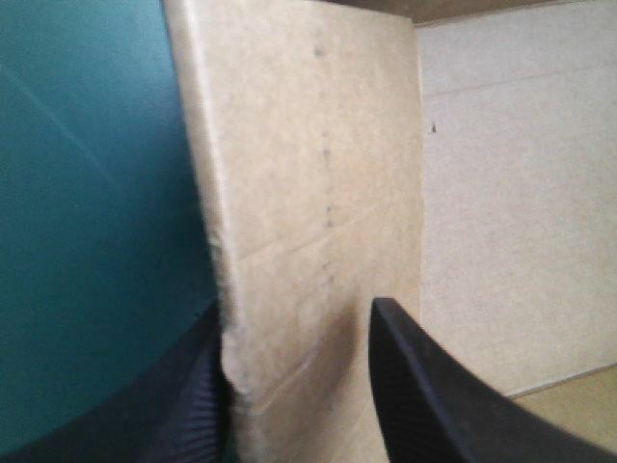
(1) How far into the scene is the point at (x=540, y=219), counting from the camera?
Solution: 21 centimeters
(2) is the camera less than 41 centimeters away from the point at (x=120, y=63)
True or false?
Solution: True
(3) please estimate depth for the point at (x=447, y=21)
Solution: 19 centimeters
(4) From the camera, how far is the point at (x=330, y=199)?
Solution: 11 centimeters
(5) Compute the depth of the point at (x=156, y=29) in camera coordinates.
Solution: 18 centimeters
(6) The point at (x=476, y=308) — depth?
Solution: 22 centimeters
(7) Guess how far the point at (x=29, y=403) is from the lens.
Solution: 19 centimeters
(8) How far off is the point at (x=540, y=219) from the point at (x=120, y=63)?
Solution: 19 centimeters
